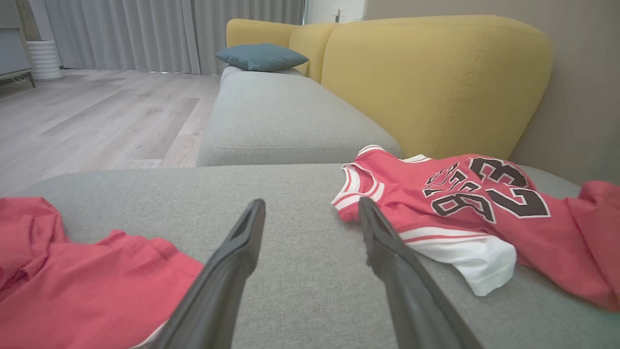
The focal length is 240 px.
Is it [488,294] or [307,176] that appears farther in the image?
[307,176]

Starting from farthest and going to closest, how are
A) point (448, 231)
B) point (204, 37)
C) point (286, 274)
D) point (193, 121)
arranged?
point (204, 37) → point (193, 121) → point (448, 231) → point (286, 274)

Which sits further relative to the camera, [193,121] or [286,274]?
[193,121]

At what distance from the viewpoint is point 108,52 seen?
2.845m

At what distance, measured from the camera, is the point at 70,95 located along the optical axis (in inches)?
73.36

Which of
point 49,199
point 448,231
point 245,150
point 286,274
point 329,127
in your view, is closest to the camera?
point 286,274

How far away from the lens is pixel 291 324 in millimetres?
181

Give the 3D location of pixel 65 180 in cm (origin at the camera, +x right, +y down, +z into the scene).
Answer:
(-36.0, -0.7, 33.2)

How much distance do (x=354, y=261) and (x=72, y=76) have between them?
3668 millimetres

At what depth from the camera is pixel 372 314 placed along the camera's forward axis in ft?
0.635

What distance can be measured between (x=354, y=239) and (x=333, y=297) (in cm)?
7.5

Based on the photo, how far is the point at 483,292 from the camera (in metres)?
0.214

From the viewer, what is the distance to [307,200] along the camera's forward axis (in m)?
0.316

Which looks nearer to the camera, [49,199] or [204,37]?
[49,199]

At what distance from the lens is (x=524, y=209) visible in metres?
0.250

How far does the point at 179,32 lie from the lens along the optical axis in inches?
115.09

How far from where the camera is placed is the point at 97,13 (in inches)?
103.07

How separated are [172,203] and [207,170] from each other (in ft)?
0.341

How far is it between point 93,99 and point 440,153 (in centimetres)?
249.0

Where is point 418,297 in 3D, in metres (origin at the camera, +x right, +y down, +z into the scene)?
(0.029, 0.030, 0.062)

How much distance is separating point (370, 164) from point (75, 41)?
4.114 m

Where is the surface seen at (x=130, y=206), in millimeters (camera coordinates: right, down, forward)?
(-218, 26, 280)

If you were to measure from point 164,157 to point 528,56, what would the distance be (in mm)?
1388
